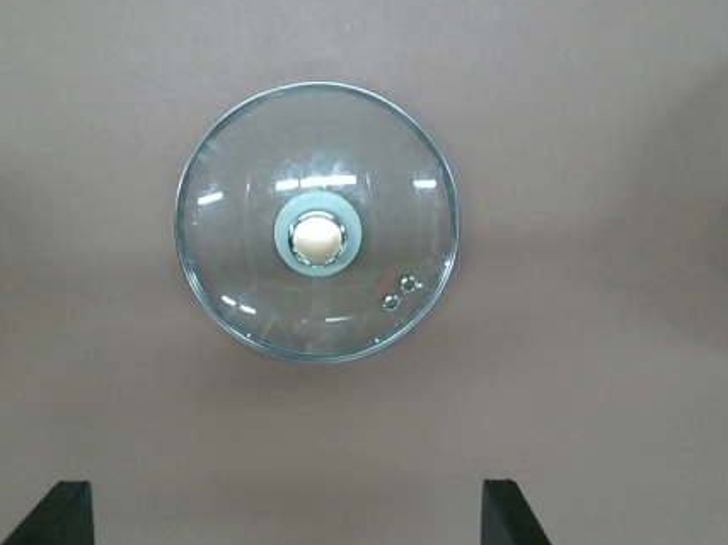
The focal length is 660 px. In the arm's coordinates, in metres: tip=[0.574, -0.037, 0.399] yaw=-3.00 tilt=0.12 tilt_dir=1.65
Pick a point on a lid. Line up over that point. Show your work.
Lid: at (316, 229)
Spot straight below the gripper: (321, 226)
Offset right in the image ≈ -0.004 m
Offset up in the image ≈ -0.002 m
Image right, in the arm's axes = (cos(yaw), sin(yaw)) = (cos(-3.00), sin(-3.00)) = (-0.990, -0.141)
Image up, in the arm's axes = (-sin(yaw), cos(yaw)) = (0.141, -0.990)
Move = offset right × image right + offset up × image up = -0.004 × (-0.990, -0.141) + (-0.002) × (0.141, -0.990) = (0.004, 0.003) m
Target = tip + move = (0.574, -0.037) + (0.004, 0.003) = (0.578, -0.034) m
Length of the move = √(0.004² + 0.003²) = 0.005 m
Lined up already (within 0.02 m)? 0.005 < 0.02, so yes
